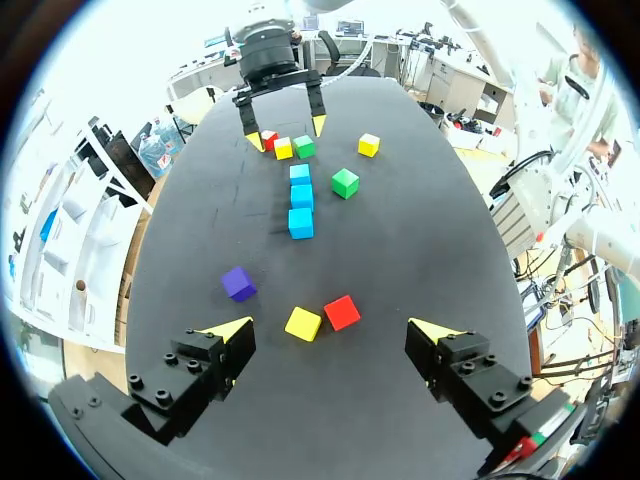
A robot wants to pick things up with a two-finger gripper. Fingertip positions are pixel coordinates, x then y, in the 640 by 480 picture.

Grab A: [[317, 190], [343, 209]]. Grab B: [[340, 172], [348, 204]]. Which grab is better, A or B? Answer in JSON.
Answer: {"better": "B", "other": "misses"}

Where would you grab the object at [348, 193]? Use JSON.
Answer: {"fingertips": [[340, 200], [360, 183]]}

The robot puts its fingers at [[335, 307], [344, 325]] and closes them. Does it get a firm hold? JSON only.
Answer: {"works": false, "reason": "too_narrow"}

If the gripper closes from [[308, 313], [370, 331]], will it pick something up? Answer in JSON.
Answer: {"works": false, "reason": "blocked"}

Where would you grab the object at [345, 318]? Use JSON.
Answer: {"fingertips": [[315, 302], [368, 327]]}

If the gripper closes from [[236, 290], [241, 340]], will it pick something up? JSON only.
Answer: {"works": false, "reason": "finger_hits_object"}

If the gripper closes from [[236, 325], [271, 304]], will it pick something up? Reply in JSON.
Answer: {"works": false, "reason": "misses"}

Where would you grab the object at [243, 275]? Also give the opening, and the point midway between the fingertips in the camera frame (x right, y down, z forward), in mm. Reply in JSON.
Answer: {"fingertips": [[226, 296], [258, 275]], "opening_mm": 54, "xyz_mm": [-114, 55, 255]}

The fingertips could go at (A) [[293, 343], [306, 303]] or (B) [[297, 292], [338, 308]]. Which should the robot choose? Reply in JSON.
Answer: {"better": "A", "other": "misses"}

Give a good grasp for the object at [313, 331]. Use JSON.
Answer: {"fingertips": [[285, 316], [326, 335]]}

